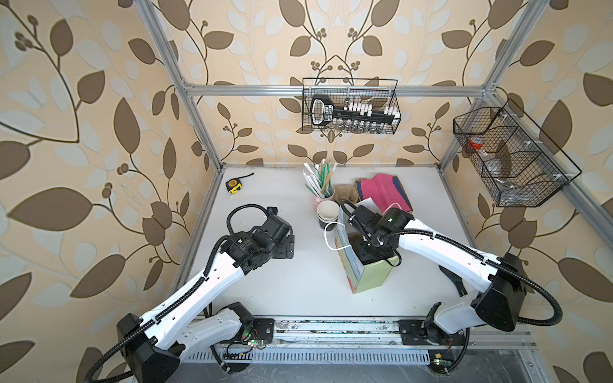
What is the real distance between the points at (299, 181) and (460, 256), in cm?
59.7
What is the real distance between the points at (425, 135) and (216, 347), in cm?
118.5
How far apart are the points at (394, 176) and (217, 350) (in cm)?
95.1
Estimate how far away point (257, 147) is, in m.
1.177
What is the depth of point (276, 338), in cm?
74.2
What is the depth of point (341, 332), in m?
0.768
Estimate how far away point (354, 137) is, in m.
1.124
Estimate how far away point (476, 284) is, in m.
0.447
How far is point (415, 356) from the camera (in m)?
0.716
